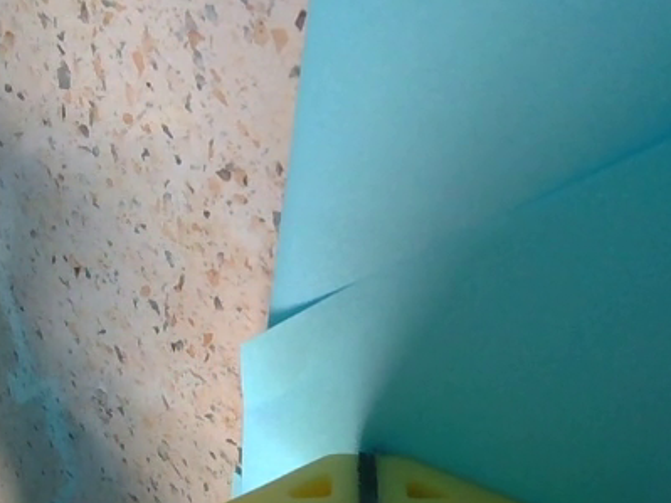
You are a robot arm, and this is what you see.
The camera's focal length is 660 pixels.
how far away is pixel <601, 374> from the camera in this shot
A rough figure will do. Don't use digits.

sixty-four millimetres

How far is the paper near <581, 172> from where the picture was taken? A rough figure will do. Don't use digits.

sixty-one millimetres

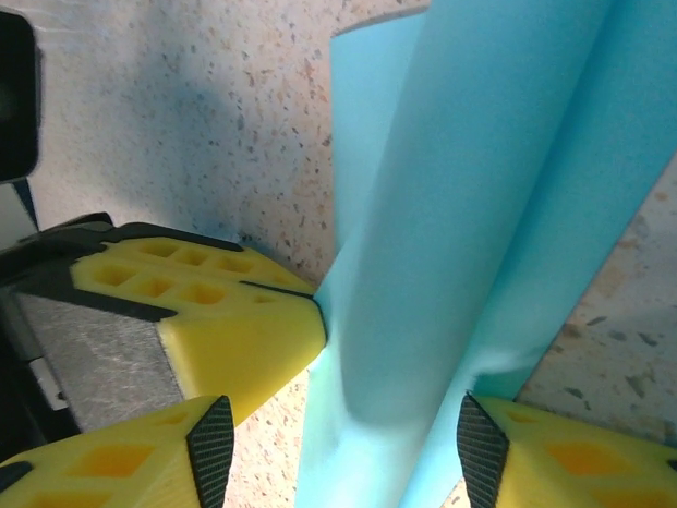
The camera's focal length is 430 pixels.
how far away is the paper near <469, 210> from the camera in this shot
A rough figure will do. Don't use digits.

seventy-eight millimetres

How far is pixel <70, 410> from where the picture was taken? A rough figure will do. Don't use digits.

one hundred four millimetres

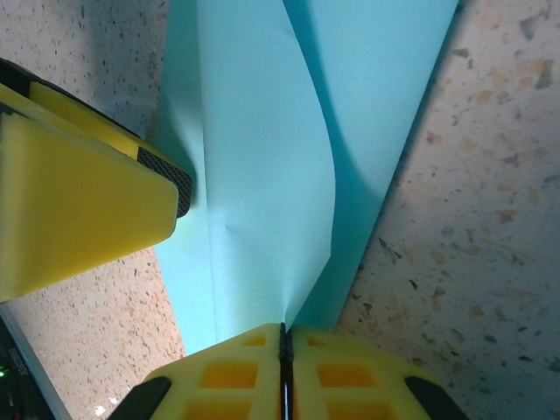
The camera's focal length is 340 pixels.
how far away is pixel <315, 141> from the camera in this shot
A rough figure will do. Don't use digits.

eighty-four millimetres

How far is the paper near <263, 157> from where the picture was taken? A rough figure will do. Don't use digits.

ninety-three millimetres

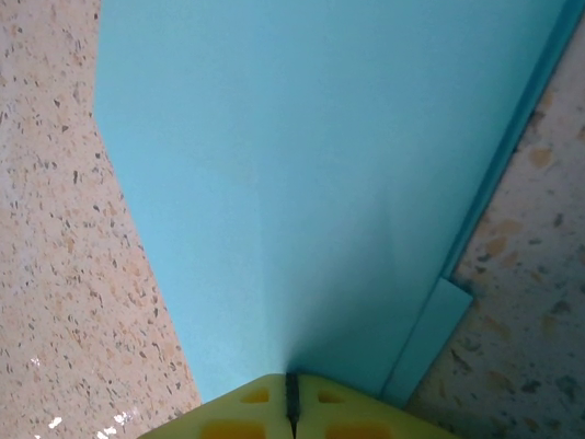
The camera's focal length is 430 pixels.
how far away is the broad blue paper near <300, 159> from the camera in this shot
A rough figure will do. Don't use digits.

eighty-one millimetres

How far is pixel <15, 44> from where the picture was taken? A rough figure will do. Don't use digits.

one hundred thirty-four millimetres

